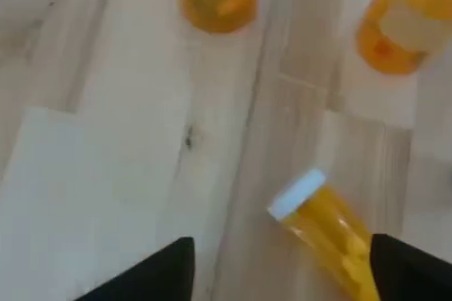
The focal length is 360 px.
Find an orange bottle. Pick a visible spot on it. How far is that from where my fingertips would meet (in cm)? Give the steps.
Where the fingertips would meet: pixel (281, 251), depth ≈ 11.0 cm
Orange bottle: pixel (218, 6), depth ≈ 15.7 cm
Ahead = object depth - fingertip depth = 15.7 - 11.0 = 4.7 cm
Right of the fingertips ≈ -2.3 cm
Down from the fingertips ≈ -9.9 cm
Total distance = sqrt(ahead^2 + right^2 + down^2) = sqrt(4.7^2 + (-2.3)^2 + (-9.9)^2) = 11.2 cm
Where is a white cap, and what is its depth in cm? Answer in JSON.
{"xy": [295, 195], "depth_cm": 15.2}
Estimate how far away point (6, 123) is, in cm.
15.6
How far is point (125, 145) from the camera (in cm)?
15.9
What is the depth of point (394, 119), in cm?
17.3
